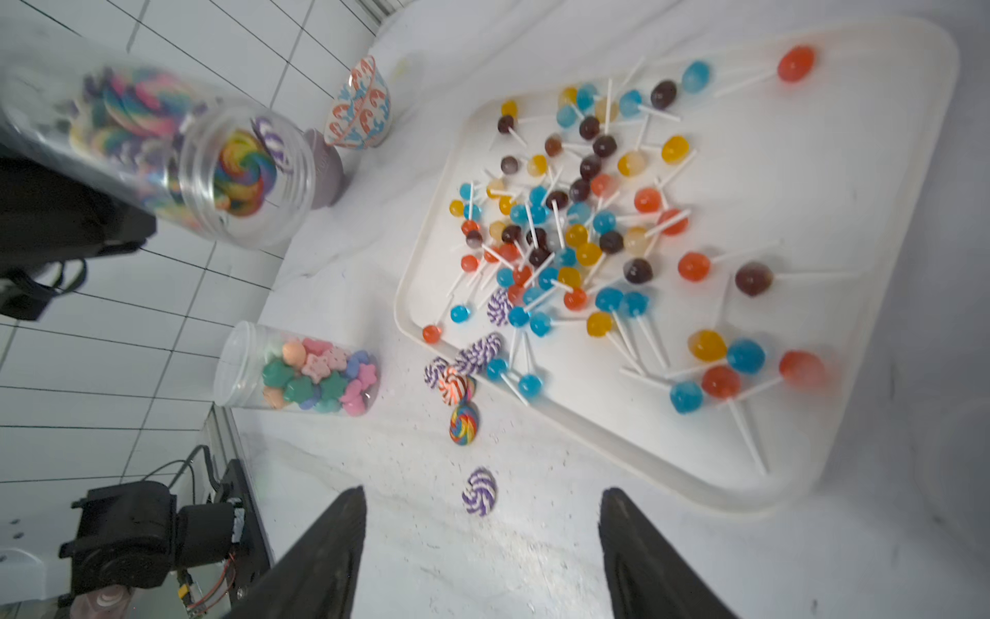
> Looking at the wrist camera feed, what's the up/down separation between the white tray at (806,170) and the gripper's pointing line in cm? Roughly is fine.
7 centimeters up
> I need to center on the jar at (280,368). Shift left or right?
Left
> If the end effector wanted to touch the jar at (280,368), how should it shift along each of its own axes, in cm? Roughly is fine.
17 centimeters left / 8 centimeters down / 17 centimeters forward
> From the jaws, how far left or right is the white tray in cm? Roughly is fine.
15 centimeters right
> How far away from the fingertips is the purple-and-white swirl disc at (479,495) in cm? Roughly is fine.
15 centimeters
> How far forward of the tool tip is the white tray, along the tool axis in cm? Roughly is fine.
11 centimeters
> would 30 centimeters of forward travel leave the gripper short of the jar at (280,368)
No
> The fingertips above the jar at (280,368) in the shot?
No
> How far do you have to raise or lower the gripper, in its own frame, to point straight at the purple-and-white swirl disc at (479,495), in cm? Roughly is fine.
12 centimeters down
